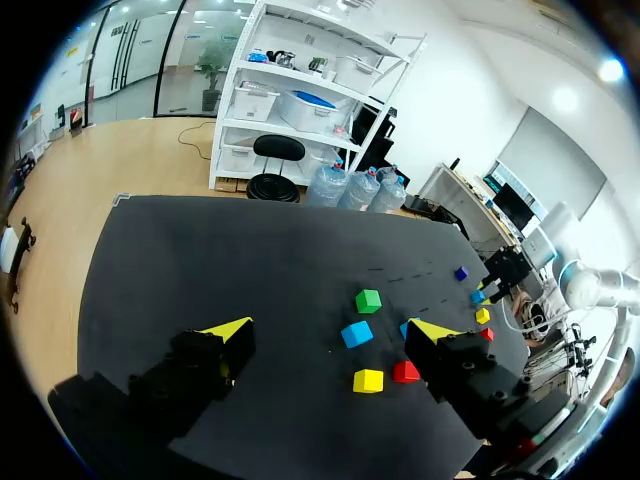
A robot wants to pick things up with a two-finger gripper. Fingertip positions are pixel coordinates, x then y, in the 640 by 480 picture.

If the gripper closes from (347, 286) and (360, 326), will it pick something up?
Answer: No

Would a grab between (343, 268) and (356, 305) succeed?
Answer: No

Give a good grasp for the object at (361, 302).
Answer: [[360, 287], [368, 322]]

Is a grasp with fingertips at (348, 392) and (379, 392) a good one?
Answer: Yes

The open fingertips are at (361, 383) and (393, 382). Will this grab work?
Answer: No

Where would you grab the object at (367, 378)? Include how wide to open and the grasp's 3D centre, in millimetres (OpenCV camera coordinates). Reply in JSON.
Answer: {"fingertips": [[345, 370], [384, 377]], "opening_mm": 67, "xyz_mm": [52, 187, 259]}

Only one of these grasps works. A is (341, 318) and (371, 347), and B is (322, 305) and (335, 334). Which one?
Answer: A

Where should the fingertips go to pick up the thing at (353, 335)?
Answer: [[347, 323], [360, 350]]

